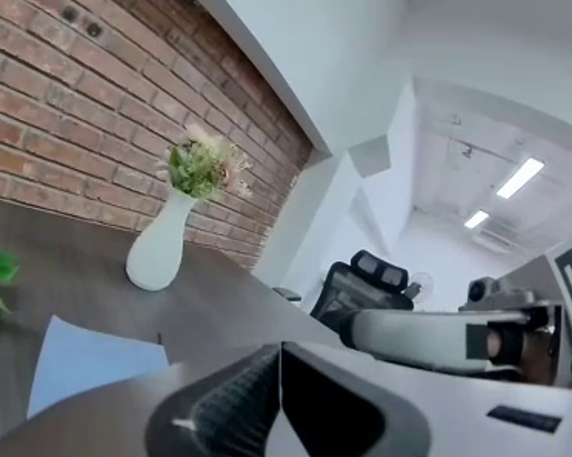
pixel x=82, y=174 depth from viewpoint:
18.0 in
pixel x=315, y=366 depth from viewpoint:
3.1 in
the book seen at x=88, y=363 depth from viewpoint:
7.0 in
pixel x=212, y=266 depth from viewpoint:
28.3 in
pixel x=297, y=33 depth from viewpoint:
25.6 in
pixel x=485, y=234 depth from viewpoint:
164.4 in
